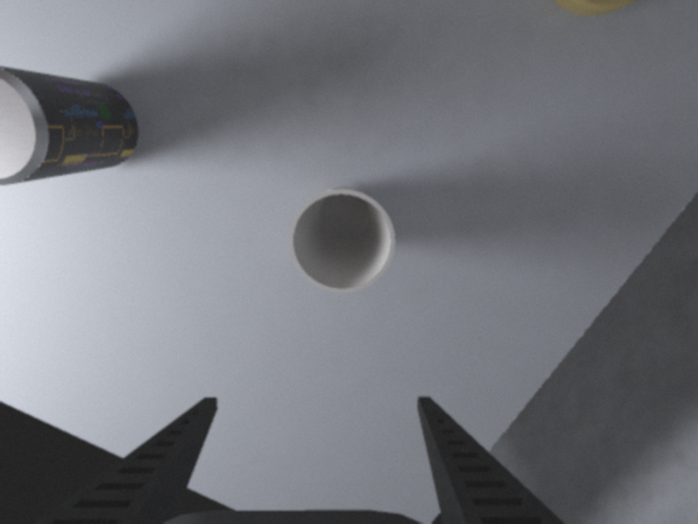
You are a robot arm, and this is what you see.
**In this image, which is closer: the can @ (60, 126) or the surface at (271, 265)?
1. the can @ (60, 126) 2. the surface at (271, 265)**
1

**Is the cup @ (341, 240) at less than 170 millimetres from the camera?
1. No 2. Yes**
1

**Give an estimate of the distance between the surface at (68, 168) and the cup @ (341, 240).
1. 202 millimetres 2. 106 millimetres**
1

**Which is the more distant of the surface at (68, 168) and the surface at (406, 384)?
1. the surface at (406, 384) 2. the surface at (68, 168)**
1

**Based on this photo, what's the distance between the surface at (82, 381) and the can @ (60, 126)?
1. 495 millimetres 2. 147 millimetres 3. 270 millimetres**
3

